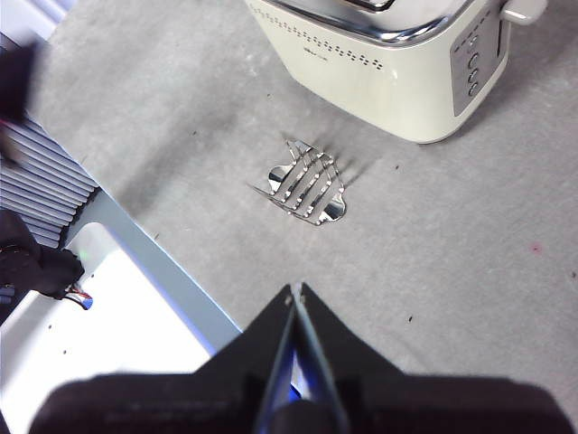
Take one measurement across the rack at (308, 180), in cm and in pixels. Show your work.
Real size ≈ 8.5 cm
Edges: (290, 213), (328, 153)
Apparent size = √((328 - 290)² + (213 - 153)²) = 71 px
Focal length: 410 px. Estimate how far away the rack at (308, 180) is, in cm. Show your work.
Distance from the camera = focal length · real size / apparent size = 410 · 8.5 / 71 = 49.1 cm
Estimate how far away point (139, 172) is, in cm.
59.9
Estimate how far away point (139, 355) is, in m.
0.538
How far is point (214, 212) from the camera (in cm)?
52.7
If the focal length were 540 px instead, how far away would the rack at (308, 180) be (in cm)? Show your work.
Distance from the camera = focal length · real size / apparent size = 540 · 8.5 / 71 = 64.6 cm
